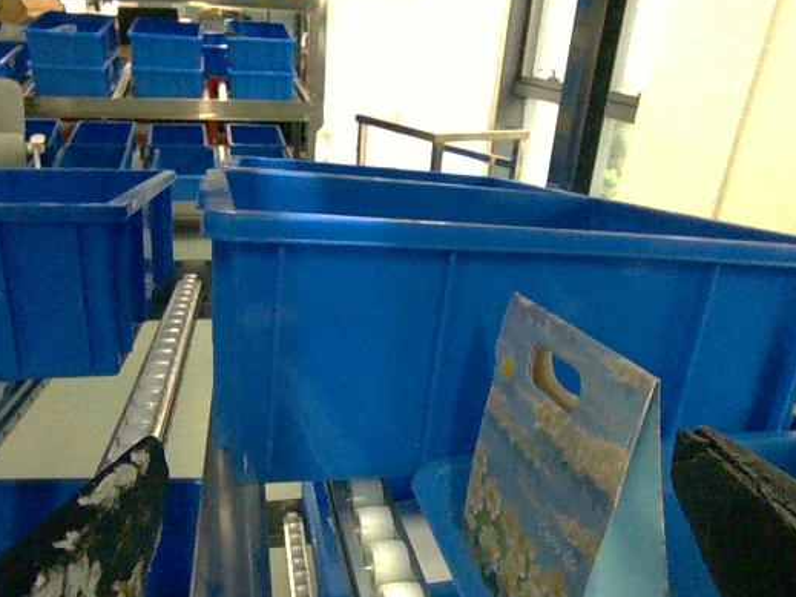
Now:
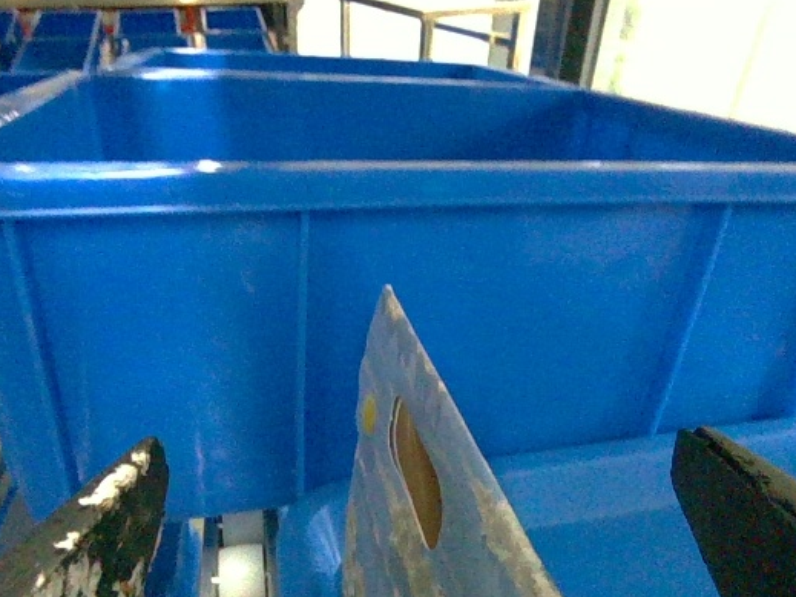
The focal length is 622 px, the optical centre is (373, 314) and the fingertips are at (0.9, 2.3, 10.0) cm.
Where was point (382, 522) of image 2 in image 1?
[527, 421]
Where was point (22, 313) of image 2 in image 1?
[272, 306]
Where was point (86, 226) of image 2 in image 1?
[321, 252]
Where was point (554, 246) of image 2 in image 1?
[602, 285]
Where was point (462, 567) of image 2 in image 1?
[598, 401]
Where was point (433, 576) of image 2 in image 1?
[574, 423]
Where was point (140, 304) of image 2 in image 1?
[344, 306]
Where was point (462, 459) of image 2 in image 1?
[593, 352]
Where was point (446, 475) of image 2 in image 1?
[583, 365]
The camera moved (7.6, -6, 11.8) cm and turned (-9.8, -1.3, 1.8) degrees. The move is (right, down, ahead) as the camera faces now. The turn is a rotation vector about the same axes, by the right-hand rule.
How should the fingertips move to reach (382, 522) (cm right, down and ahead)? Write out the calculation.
Same point in image 1: (527, 421)
Lens distortion: small
Corrected for the turn = (527, 421) rotated by (9.8, 1.3, -1.8) degrees = (541, 309)
Shift in y = 309 - 522 = -213 px
Pixels from centre = 309 - 314 = -5 px
Depth = (focal length × move down - pixels from centre × move ahead) / shift = (622 × (-6) - (-5) × 11.8) / (-213) = (-3732 - (-59)) / (-213) = -3673 / (-213) = 17.2 cm
Right of the camera = (x - centre x) × depth / focal length = (382 - 373) × 17.2 / 622 = 0.2 cm
Down from the camera = (y - centre y) × depth / focal length = (522 - 314) × 17.2 / 622 = 5.8 cm
Offset = (right, down, depth) - fingertips = (0.2, 5.8, 17.2) - (0.9, 2.3, 10.0) = (-0.7, 3.5, 7.2) cm
Between the fingers? no
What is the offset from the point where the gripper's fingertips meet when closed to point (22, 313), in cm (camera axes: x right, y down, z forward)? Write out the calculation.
Same point in image 1: (272, 306)
Lens distortion: small
Corrected for the turn = (272, 306) rotated by (9.8, 1.3, -1.8) degrees = (283, 202)
Shift in x = 283 - 22 = 261 px
Pixels from centre = 283 - 373 = -90 px
Depth = (focal length × move right - pixels from centre × move ahead) / shift = (622 × 7.6 - (-90) × 11.8) / 261 = (4727.2 - (-1062)) / 261 = 5789.2 / 261 = 22.2 cm
Right of the camera ≈ -12.7 cm
Down from the camera ≈ 0.0 cm
Offset = (right, down, depth) - fingertips = (-12.7, 0.0, 22.2) - (0.9, 2.3, 10.0) = (-13.6, -2.3, 12.2) cm
Between the fingers? no
